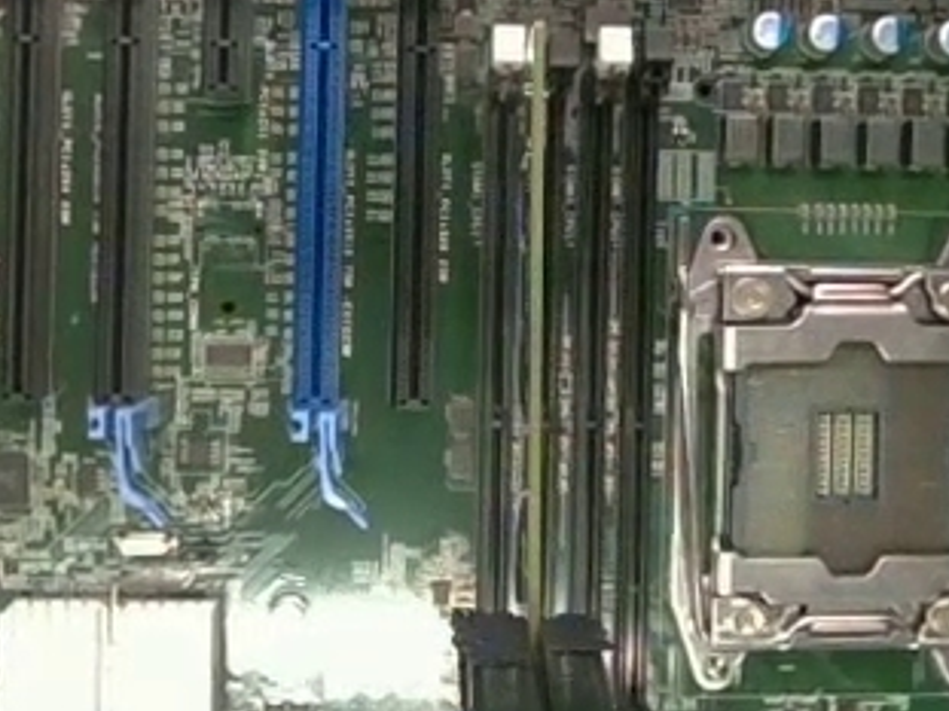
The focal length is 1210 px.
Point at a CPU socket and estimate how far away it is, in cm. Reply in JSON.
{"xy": [852, 511], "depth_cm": 26.3}
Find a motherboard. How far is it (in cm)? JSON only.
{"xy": [349, 221], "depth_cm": 26.0}
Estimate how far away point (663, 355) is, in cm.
26.3
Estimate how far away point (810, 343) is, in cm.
25.9
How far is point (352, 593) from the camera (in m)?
0.259
